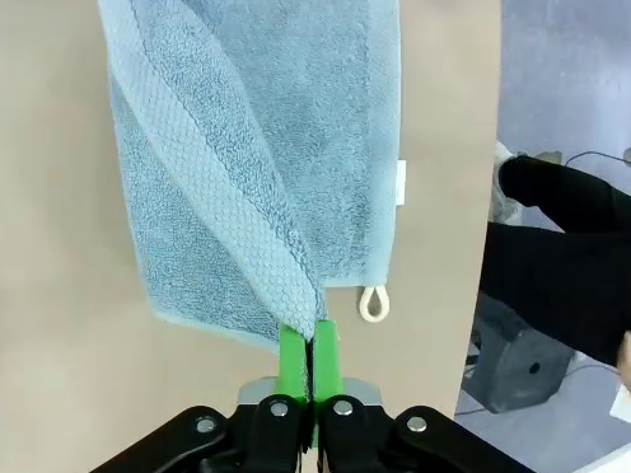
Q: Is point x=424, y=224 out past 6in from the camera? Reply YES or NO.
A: YES
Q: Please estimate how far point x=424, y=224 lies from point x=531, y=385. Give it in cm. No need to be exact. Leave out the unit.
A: 99
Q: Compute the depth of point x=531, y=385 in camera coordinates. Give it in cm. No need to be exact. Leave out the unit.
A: 108
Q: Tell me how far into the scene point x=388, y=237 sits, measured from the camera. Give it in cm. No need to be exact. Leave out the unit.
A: 31
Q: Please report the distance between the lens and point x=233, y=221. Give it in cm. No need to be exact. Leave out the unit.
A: 14
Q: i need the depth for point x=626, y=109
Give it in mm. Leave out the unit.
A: 1400
